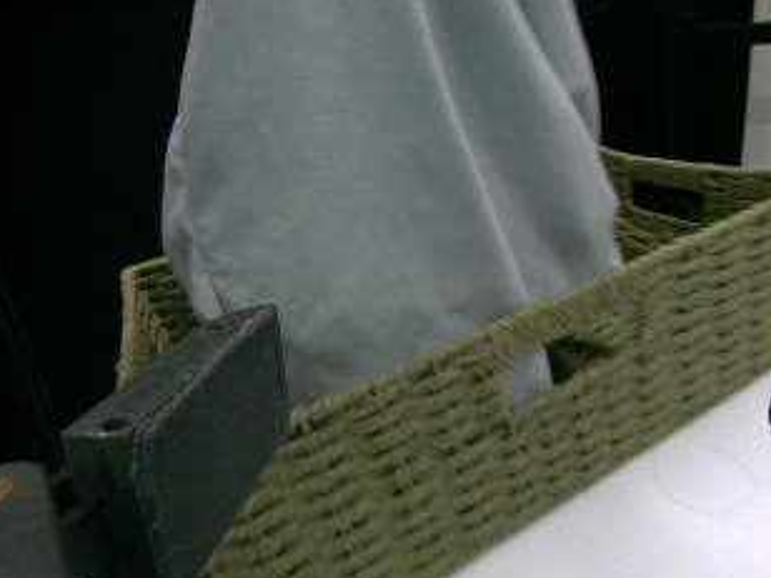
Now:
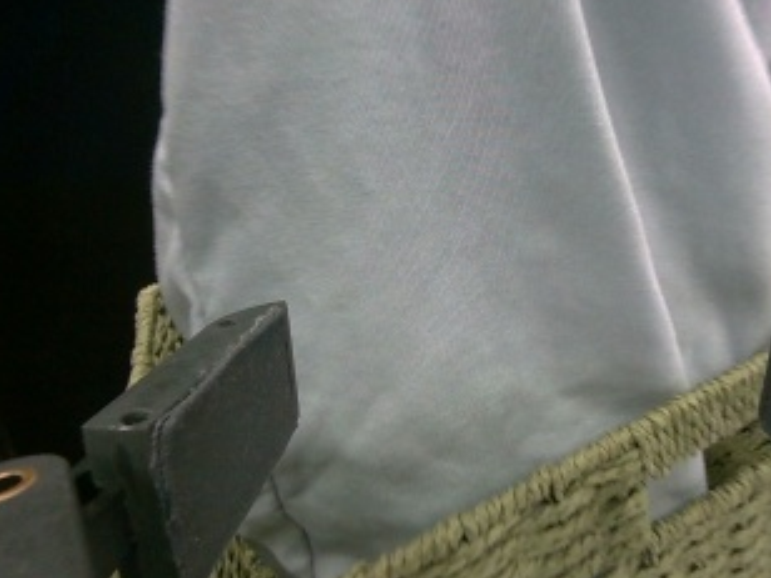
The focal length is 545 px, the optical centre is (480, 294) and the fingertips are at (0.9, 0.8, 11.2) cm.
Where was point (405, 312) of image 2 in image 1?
[335, 245]
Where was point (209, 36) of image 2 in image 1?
[215, 71]
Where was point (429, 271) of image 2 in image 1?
[351, 219]
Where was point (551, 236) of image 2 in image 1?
[431, 198]
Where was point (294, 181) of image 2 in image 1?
[264, 158]
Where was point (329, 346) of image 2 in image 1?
[284, 266]
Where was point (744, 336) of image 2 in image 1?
[580, 277]
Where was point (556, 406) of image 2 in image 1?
[442, 320]
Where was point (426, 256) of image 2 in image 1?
[349, 209]
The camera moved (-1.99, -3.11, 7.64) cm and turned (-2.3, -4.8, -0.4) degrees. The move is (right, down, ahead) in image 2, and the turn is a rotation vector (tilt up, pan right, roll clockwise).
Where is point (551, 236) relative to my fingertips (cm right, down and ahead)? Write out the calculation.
Same point in image 1: (431, 198)
Lens distortion: small
Without the rotation = (431, 198) rotated by (2.3, 4.8, 0.4) degrees = (477, 176)
Shift in x = 477 − 551 = -74 px
Pixels from centre = 477 − 480 = -3 px
Depth = (focal length × move right − pixels from centre × move ahead) ÷ shift = (545 × (-1.99) − (-3) × 7.64) ÷ (-74) = (-1084.55 − (-22.92)) ÷ (-74) = -1061.63 ÷ (-74) = 14.3 cm
Right of the camera = (x − centre x) × depth ÷ focal length = (551 − 480) × 14.3 ÷ 545 = 1.9 cm
Down from the camera = (y − centre y) × depth ÷ focal length = (236 − 294) × 14.3 ÷ 545 = -1.5 cm
From the fingertips = (right, down, depth) − fingertips = (1.9, -1.5, 14.3) − (0.9, 0.8, 11.2) = (1.0, -2.3, 3.1) cm
Between the fingers? no
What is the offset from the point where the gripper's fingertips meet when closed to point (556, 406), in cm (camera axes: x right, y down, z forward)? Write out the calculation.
Same point in image 1: (442, 320)
Lens distortion: small
Without the rotation = (442, 320) rotated by (2.3, 4.8, 0.4) degrees = (488, 298)
Shift in y = 298 − 406 = -108 px
Pixels from centre = 298 − 294 = 4 px
Depth = (focal length × move down − pixels from centre × move ahead) ÷ shift = (545 × (-3.11) − 4 × 7.64) ÷ (-108) = (-1694.95 − 30.56) ÷ (-108) = -1725.51 ÷ (-108) = 16.0 cm
Right of the camera = (x − centre x) × depth ÷ focal length = (556 − 480) × 16.0 ÷ 545 = 2.2 cm
Down from the camera = (y − centre y) × depth ÷ focal length = (406 − 294) × 16.0 ÷ 545 = 3.3 cm
From the fingertips = (right, down, depth) − fingertips = (2.2, 3.3, 16.0) − (0.9, 0.8, 11.2) = (1.3, 2.5, 4.8) cm
Between the fingers? no
